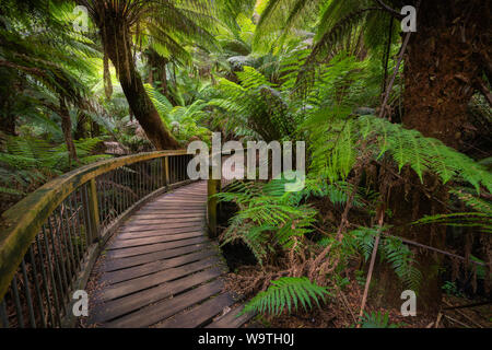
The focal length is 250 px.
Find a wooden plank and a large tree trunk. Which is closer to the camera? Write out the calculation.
Wooden plank: at (150, 296), depth: about 220.0 cm
Large tree trunk: at (133, 82), depth: about 476.9 cm
Compare the depths: 220.0 < 476.9
Closer: wooden plank
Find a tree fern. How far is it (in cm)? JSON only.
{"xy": [287, 296], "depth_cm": 156.3}
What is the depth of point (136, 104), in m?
4.903
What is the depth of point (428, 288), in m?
1.759
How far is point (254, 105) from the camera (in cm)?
226.2
